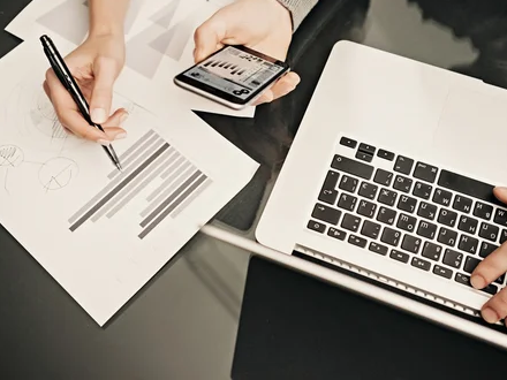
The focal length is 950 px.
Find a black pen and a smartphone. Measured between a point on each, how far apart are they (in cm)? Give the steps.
Black pen: at (73, 89), depth ≈ 83.6 cm
Smartphone: at (233, 76), depth ≈ 84.1 cm
Difference across the image ≈ 14.1 cm
Depth difference = 84.1 - 83.6 = 0.5 cm
Straight-line distance = √(difference across the image² + depth difference²) = √(14.1² + 0.5²) = 14.1 cm
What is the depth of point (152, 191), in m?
0.855
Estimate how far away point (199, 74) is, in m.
0.840
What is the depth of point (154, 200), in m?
0.851
